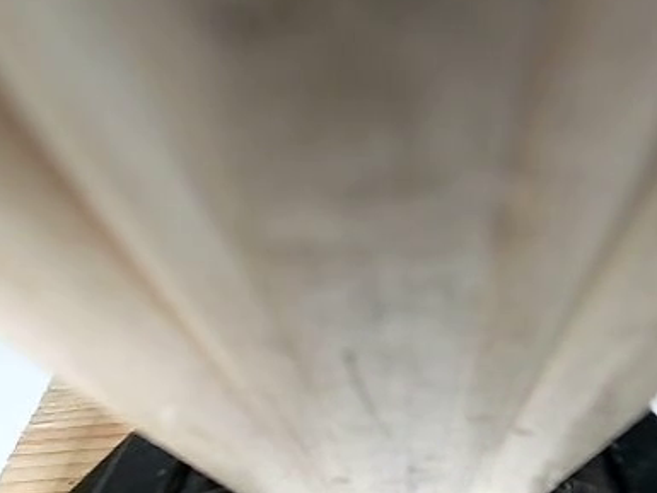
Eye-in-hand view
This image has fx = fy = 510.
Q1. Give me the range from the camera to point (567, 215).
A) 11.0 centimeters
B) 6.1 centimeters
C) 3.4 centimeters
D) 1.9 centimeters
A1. C) 3.4 centimeters

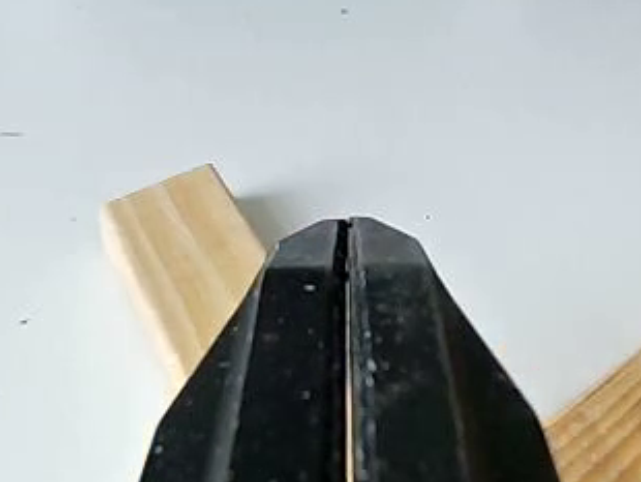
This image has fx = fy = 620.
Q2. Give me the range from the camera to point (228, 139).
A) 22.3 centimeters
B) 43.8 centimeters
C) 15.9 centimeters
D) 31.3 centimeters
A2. A) 22.3 centimeters

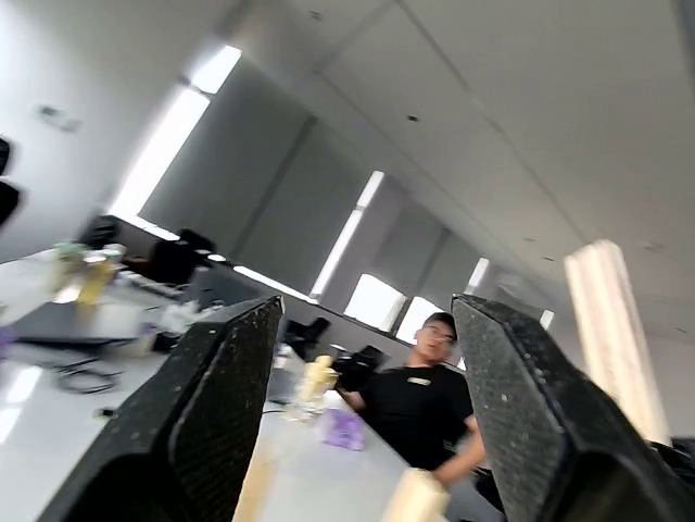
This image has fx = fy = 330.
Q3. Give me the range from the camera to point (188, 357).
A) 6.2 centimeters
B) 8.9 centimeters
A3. A) 6.2 centimeters

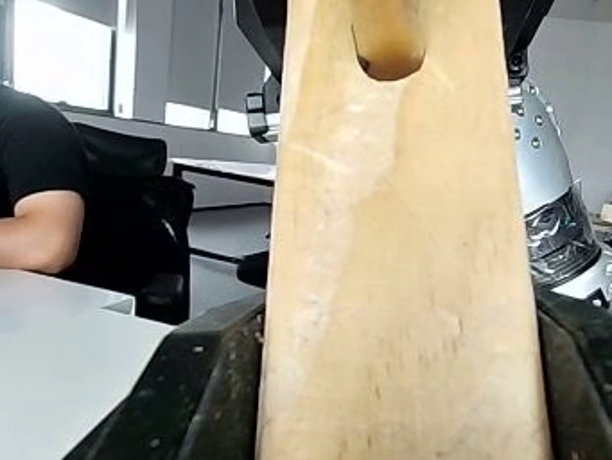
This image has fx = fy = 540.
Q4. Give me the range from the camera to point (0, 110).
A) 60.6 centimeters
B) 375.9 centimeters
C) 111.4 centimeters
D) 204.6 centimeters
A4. C) 111.4 centimeters

